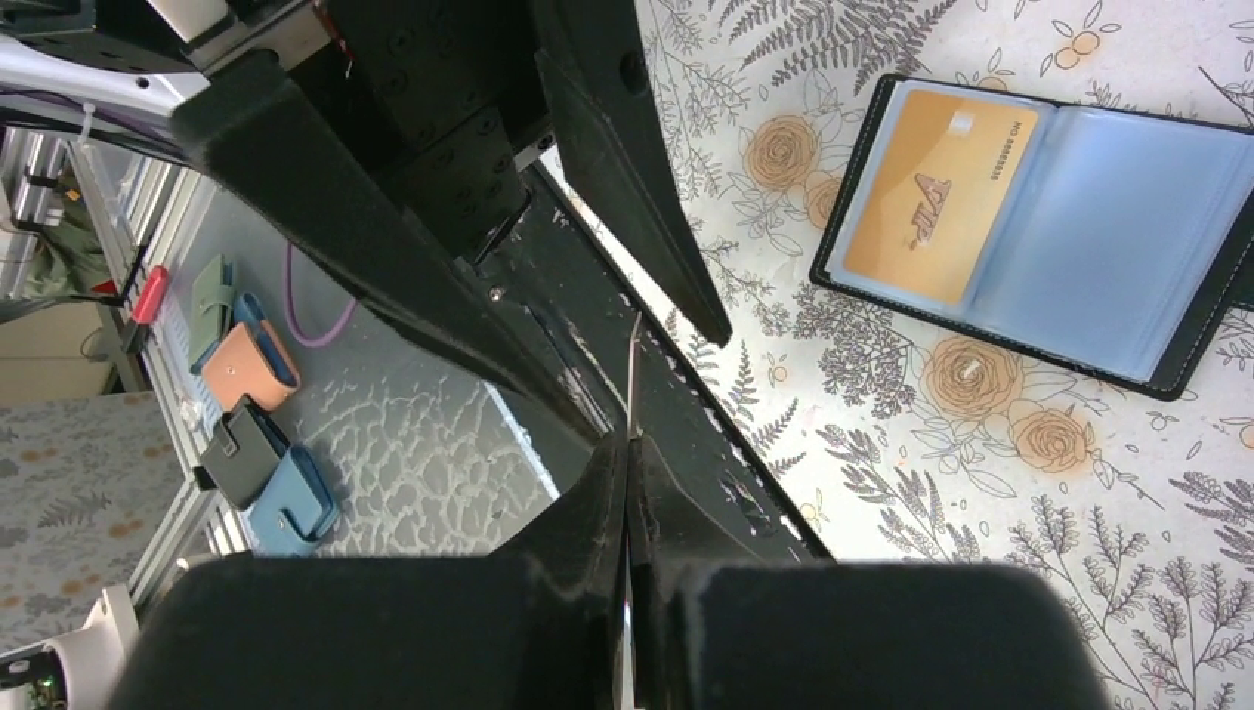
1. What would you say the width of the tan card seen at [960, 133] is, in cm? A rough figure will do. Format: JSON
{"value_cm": 5}
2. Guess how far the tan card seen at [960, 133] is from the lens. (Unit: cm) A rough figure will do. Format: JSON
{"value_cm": 28}
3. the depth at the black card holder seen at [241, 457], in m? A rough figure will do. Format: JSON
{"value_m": 0.60}
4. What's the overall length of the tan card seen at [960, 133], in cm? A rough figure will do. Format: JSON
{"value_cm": 8}
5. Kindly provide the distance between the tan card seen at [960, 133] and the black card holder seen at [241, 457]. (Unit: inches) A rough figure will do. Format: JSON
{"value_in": 25}
